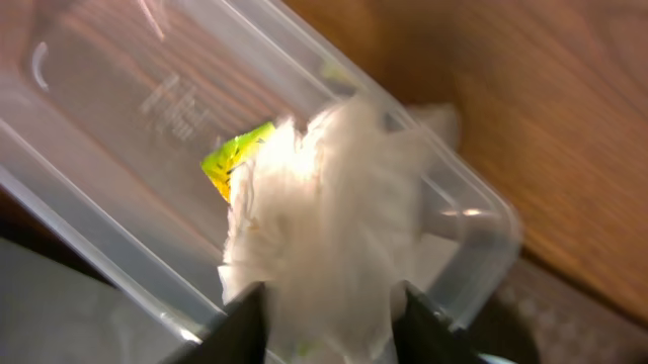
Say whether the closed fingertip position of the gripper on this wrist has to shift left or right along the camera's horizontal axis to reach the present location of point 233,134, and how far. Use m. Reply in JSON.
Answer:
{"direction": "left", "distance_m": 0.067}

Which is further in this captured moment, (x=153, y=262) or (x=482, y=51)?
(x=482, y=51)

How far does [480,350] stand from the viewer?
0.237m

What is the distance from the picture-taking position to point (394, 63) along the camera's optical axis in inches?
10.01

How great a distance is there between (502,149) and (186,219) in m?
0.242

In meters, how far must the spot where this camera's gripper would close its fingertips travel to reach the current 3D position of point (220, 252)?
0.156

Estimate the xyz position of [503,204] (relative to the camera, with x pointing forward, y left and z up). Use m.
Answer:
(0.250, -0.135, -0.017)

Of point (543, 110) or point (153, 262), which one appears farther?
point (543, 110)

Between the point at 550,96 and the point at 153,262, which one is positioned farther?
the point at 550,96

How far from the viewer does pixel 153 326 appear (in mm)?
224

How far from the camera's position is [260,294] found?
88 millimetres

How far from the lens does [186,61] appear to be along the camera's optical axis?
24.3 cm

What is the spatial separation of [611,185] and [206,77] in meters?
0.324

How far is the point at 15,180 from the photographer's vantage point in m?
0.226

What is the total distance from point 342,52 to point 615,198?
0.243 meters

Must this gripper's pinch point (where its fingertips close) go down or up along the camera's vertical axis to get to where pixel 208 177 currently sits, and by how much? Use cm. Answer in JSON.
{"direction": "up", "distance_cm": 3.7}

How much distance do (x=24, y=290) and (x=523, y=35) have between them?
41.4 cm

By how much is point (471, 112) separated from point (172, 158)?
0.227 m

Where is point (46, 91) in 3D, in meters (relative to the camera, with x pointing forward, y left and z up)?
(0.234, 0.202, 0.066)

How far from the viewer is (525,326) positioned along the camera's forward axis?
24.0cm

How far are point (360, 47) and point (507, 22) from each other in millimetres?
123

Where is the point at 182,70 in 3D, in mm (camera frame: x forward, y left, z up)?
(242, 106, 83)

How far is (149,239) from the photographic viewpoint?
230 millimetres

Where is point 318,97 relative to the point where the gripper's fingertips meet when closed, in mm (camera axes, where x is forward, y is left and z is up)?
(151, 5, 97)

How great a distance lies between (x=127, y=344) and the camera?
0.222 metres
